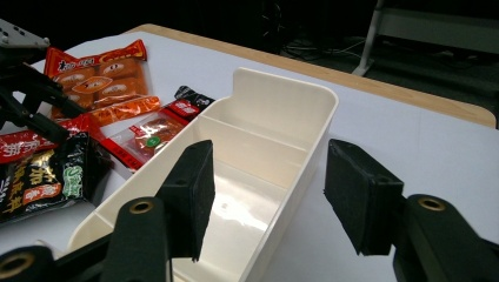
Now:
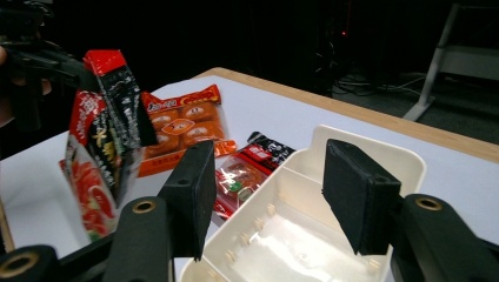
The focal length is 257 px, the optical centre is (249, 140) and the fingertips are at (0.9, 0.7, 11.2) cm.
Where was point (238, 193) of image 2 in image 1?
[155, 148]
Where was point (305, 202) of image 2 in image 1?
[226, 152]
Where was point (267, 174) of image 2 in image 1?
[186, 125]
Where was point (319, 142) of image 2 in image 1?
[240, 88]
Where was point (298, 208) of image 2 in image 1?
[221, 159]
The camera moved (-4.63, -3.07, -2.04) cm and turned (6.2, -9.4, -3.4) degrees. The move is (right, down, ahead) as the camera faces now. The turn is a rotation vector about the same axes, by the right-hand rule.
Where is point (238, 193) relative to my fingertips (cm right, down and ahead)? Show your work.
In image 1: (155, 148)
Lens distortion: small
Corrected for the turn = (155, 148) rotated by (-6.2, 9.4, 3.4) degrees = (199, 171)
Disparity in x = 199 − 238 = -39 px
Pixels from centre = 199 − 249 = -50 px
Depth = (focal length × move right − pixels from centre × move ahead) ÷ disparity = (257 × (-4.63) − (-50) × (-2.04)) ÷ (-39) = (-1189.91 − 102) ÷ (-39) = -1291.91 ÷ (-39) = 33.1 cm
Right of the camera = (x − centre x) × depth ÷ focal length = (238 − 249) × 33.1 ÷ 257 = -1.4 cm
Down from the camera = (y − centre y) × depth ÷ focal length = (193 − 140) × 33.1 ÷ 257 = 6.8 cm
Offset = (right, down, depth) − fingertips = (-1.4, 6.8, 33.1) − (0.9, 0.7, 11.2) = (-2.3, 6.1, 21.9) cm
If I closed now, would that point be between the fingertips? no
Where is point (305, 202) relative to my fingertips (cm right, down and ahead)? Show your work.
In image 1: (226, 152)
Lens distortion: small
Corrected for the turn = (226, 152) rotated by (-6.2, 9.4, 3.4) degrees = (267, 180)
Disparity in x = 267 − 305 = -38 px
Pixels from centre = 267 − 249 = 18 px
Depth = (focal length × move right − pixels from centre × move ahead) ÷ disparity = (257 × (-4.63) − 18 × (-2.04)) ÷ (-38) = (-1189.91 − (-36.72)) ÷ (-38) = -1153.19 ÷ (-38) = 30.3 cm
Right of the camera = (x − centre x) × depth ÷ focal length = (305 − 249) × 30.3 ÷ 257 = 6.6 cm
Down from the camera = (y − centre y) × depth ÷ focal length = (202 − 140) × 30.3 ÷ 257 = 7.3 cm
Offset = (right, down, depth) − fingertips = (6.6, 7.3, 30.3) − (0.9, 0.7, 11.2) = (5.7, 6.6, 19.1) cm
If I closed now, would that point be between the fingertips? no
